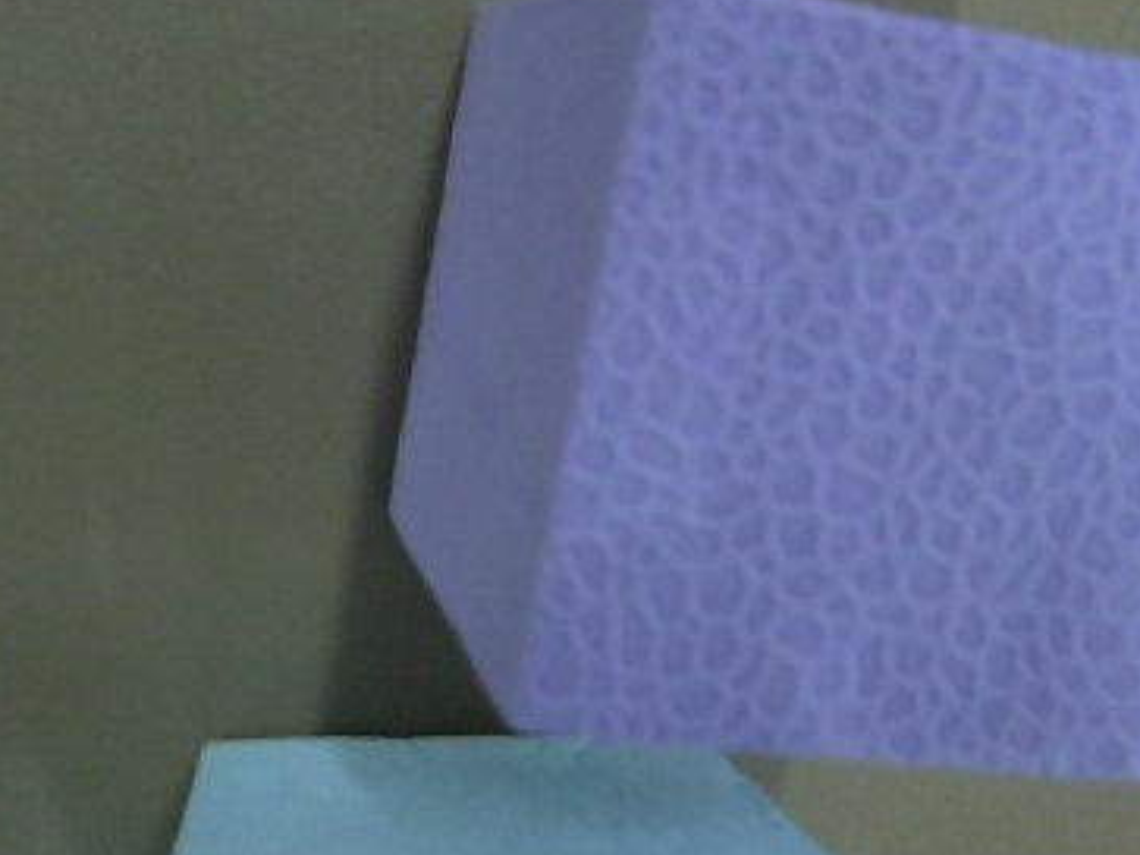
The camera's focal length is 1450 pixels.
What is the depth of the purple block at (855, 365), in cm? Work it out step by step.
Actual size ≈ 5.9 cm
Opposite edges: (783, 752), (920, 20)
Apparent size = sqrt((920 - 783)^2 + (752 - 20)^2) = 745 px
Depth = focal length * actual size / apparent size = 1450 * 5.9 / 745 = 11.5 cm
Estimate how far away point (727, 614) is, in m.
0.116
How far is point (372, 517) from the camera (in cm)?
17.4
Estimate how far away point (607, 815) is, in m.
0.141
